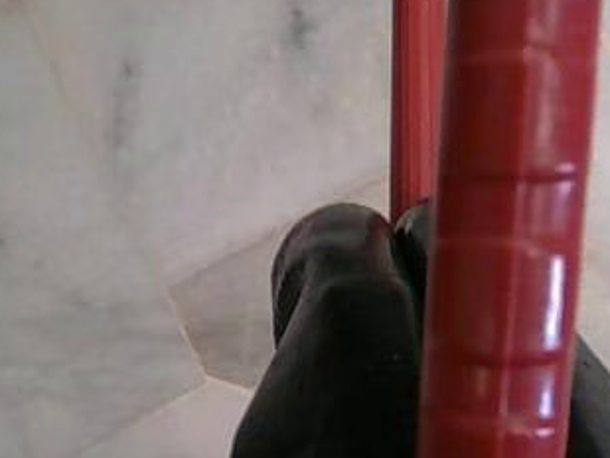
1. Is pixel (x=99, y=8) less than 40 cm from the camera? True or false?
false
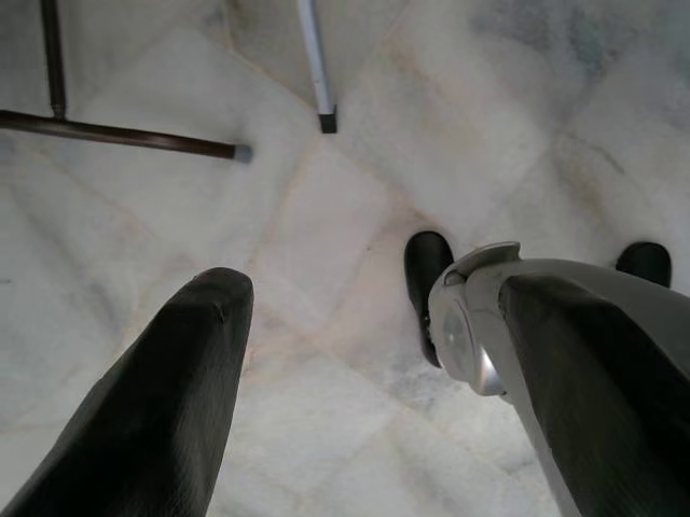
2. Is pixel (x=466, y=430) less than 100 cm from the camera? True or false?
true
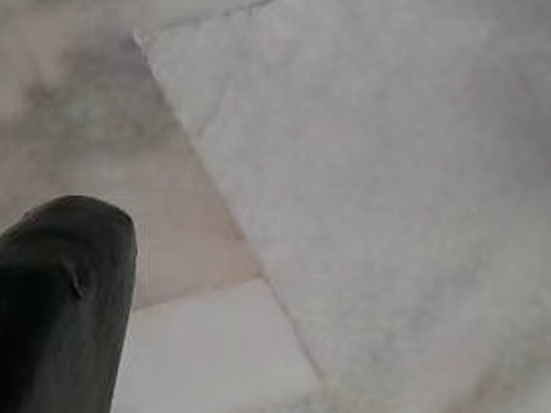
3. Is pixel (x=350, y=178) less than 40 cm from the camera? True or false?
false
